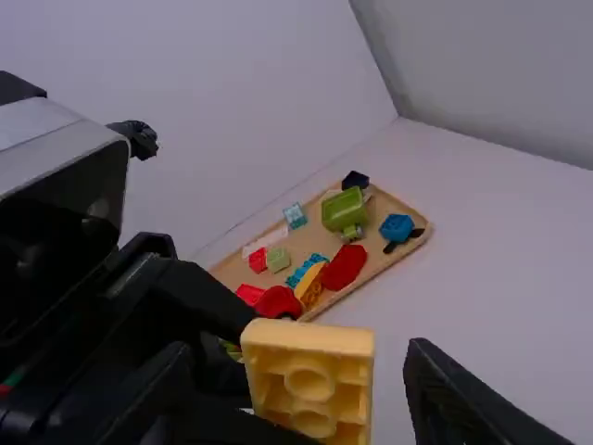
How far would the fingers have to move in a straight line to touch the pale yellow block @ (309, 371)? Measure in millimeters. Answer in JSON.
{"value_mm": 5}
